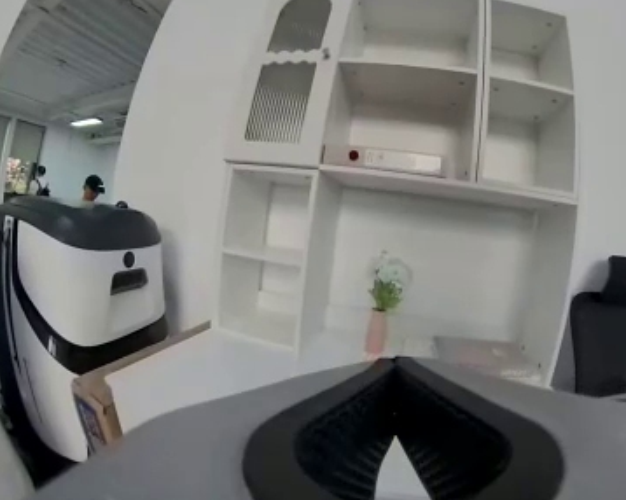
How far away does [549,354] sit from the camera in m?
0.512

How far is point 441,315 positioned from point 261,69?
1.003 metres

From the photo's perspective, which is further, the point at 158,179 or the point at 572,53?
the point at 158,179

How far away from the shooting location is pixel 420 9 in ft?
2.107

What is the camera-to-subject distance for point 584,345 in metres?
0.544

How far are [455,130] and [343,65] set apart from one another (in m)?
0.436

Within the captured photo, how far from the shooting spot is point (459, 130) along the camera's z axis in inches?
28.84

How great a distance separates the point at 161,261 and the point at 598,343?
5.507 ft

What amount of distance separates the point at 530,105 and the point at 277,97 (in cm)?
78.2

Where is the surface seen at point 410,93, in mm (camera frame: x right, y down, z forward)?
(291, -517, 735)

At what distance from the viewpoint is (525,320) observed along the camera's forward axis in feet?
2.261

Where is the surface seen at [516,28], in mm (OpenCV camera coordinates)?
(630, -766, 532)

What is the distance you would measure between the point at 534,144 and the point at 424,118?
0.420 metres

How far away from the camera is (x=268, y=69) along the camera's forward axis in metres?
0.728

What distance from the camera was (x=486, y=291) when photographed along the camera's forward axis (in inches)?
30.06

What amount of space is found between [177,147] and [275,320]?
3.013 feet

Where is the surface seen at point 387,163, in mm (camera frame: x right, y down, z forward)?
(179, -220, 625)

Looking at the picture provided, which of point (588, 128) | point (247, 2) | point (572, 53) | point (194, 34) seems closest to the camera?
point (572, 53)

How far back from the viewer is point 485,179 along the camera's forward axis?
0.539 metres

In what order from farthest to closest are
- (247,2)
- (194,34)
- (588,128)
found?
(194,34), (247,2), (588,128)

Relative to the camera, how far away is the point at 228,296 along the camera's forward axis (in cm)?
88.4

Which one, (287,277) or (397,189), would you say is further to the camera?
(287,277)

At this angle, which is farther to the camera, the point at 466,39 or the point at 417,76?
the point at 466,39
